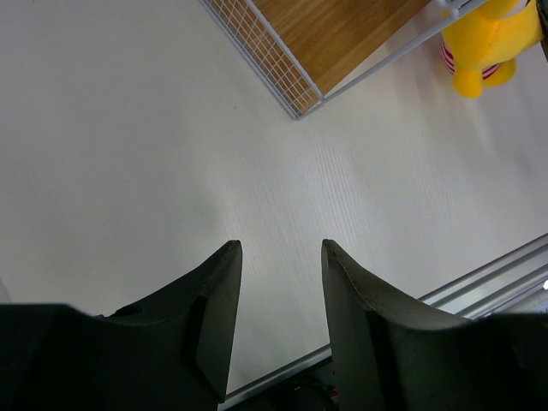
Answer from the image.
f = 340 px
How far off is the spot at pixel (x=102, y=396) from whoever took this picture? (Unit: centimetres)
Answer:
approximately 4.4 centimetres
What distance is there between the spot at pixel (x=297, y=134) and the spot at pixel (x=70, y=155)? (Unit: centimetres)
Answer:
approximately 23.5 centimetres
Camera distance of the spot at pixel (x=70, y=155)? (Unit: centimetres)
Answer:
approximately 32.3 centimetres
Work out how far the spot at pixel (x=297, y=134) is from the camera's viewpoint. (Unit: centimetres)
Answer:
approximately 38.5 centimetres
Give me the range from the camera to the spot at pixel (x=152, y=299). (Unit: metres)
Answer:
approximately 0.083 metres
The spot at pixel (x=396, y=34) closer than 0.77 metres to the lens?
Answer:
yes
